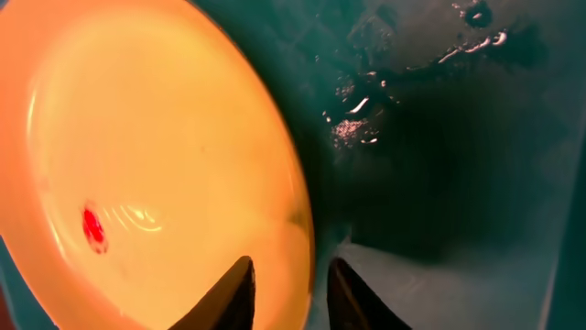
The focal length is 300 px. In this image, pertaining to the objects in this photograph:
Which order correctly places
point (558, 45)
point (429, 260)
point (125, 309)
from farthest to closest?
point (125, 309) > point (429, 260) > point (558, 45)

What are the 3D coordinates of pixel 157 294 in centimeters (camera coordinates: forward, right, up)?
(14.8, -6.7, -6.6)

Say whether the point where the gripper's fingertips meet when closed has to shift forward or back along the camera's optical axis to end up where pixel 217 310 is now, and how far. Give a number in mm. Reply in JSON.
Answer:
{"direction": "back", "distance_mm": 34}

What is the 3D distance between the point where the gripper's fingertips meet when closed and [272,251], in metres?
0.024

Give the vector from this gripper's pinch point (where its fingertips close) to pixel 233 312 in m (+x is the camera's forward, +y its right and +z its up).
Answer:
(-0.026, -0.013, 0.000)

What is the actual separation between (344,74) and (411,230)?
57 mm

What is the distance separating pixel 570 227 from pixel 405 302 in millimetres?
55

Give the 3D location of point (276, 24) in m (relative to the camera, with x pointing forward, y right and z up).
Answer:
(0.101, -0.005, 0.048)

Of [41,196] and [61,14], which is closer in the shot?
[61,14]

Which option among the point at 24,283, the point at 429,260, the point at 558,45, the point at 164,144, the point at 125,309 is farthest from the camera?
the point at 24,283

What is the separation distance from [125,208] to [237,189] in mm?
65

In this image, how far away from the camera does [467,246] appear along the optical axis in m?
0.095

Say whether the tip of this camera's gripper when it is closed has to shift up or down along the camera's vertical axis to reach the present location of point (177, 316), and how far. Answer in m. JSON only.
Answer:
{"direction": "down", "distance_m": 0.042}

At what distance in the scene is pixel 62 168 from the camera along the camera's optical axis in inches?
6.06

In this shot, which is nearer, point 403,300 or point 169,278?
point 403,300

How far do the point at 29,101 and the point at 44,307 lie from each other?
11.9 cm

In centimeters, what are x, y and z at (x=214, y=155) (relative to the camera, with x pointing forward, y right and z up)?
(11.7, -3.0, 0.3)

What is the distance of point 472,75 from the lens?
0.084 meters

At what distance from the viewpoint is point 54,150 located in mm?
153

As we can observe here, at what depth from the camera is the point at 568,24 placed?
0.075 m

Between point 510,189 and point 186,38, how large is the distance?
0.390 ft

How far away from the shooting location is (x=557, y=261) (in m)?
0.087

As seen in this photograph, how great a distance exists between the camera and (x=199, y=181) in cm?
12.3

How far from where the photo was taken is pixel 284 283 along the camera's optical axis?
0.392ft

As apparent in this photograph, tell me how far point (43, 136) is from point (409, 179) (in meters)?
0.178

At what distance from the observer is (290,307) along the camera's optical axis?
0.121 metres

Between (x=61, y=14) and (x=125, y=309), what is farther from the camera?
(x=125, y=309)
